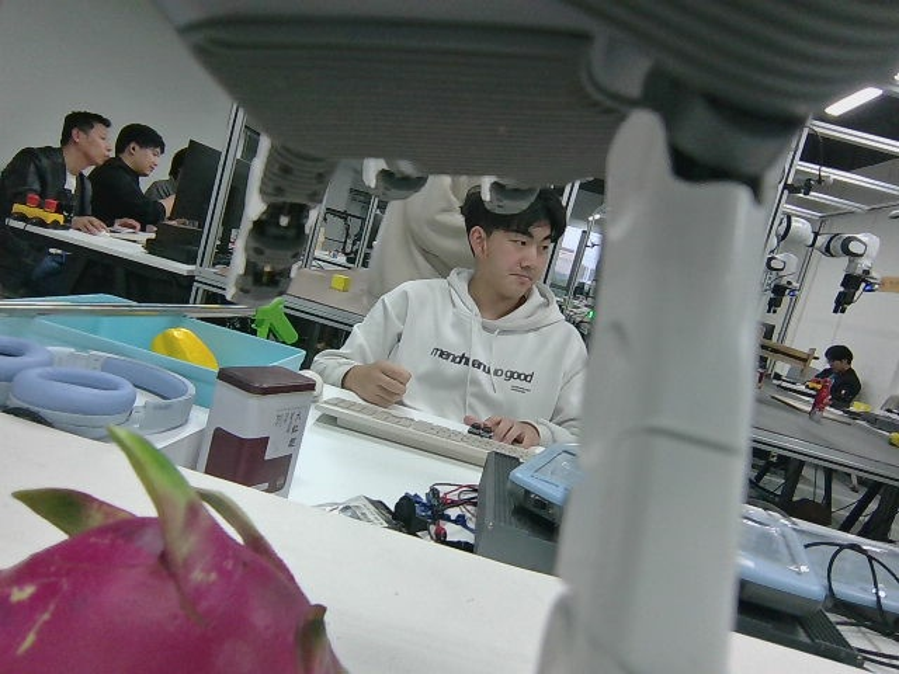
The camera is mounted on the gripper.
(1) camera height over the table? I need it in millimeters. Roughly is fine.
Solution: It's 199 millimeters up.
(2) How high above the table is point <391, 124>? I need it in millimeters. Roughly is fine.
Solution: It's 220 millimeters up.
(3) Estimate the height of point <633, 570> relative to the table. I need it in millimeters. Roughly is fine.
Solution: It's 175 millimeters up.
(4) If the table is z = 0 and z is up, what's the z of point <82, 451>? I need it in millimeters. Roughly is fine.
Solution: Its height is 0 millimeters.
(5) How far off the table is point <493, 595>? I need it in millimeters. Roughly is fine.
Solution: It's 0 millimeters up.
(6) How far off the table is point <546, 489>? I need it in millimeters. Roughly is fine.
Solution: Its height is 31 millimeters.
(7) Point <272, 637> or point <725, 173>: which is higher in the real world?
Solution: It's point <725, 173>.
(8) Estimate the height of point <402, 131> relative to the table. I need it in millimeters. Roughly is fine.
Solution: Its height is 219 millimeters.
